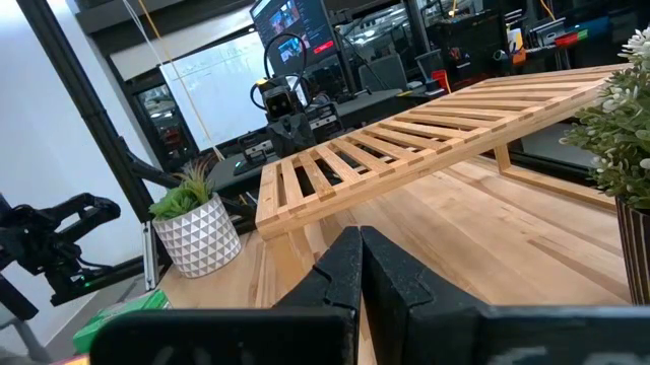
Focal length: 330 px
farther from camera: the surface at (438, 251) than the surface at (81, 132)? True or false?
False.

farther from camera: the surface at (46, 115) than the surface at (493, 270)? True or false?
True.

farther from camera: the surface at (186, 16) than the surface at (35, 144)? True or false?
True.

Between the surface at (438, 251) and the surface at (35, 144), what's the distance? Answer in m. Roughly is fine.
2.6 metres.

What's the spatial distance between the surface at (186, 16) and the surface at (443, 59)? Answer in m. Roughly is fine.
2.3 metres.

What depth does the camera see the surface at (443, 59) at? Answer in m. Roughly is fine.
2.2 metres.

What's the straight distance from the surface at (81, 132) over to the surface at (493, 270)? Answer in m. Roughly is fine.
2.8 metres.

